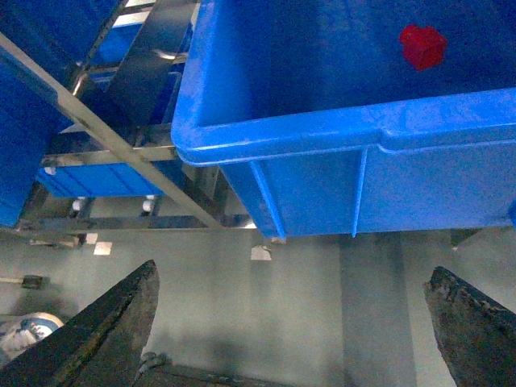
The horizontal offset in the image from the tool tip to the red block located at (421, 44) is eighteen centimetres to the right.
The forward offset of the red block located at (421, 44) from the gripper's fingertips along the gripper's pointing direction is thirty-five centimetres.
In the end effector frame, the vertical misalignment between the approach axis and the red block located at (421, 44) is four centimetres up.
